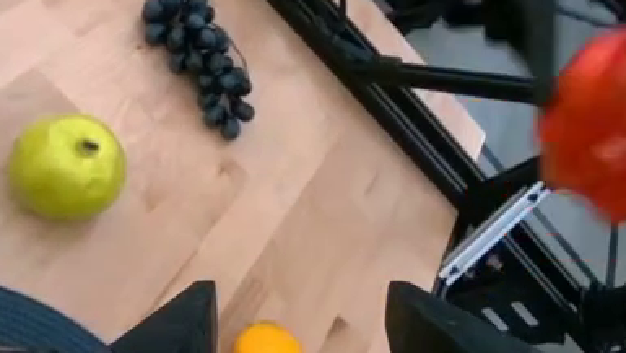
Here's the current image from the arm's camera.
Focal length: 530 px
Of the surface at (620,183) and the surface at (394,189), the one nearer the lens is the surface at (620,183).
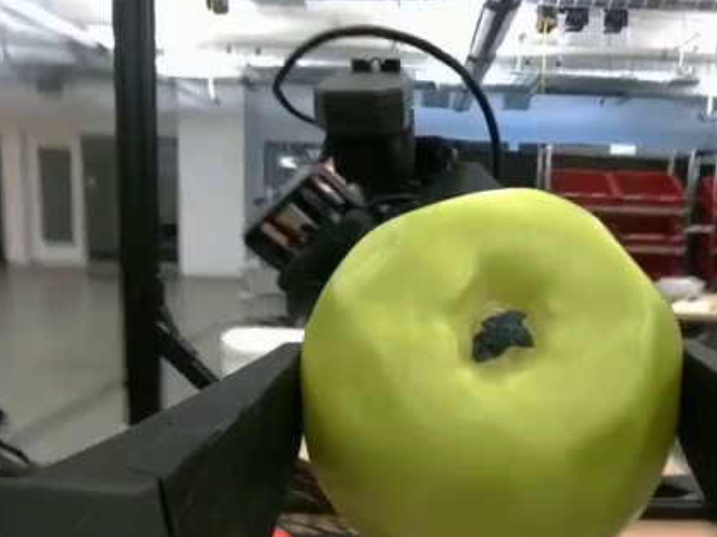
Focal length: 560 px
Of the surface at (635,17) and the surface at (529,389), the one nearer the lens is the surface at (529,389).
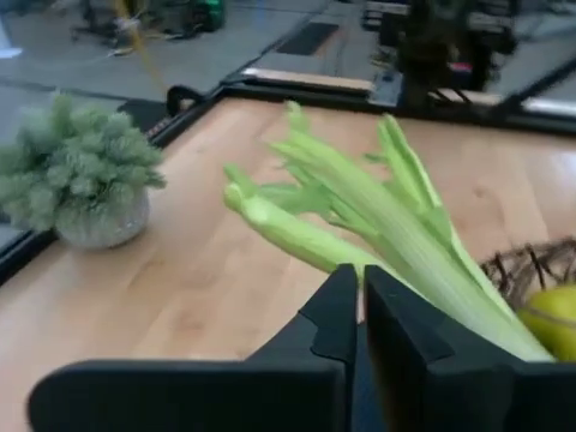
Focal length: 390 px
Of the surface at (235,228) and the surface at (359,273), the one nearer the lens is the surface at (359,273).
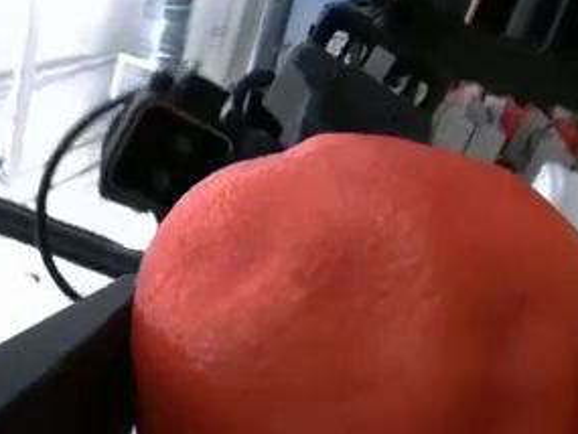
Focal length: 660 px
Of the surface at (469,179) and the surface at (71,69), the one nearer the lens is the surface at (469,179).
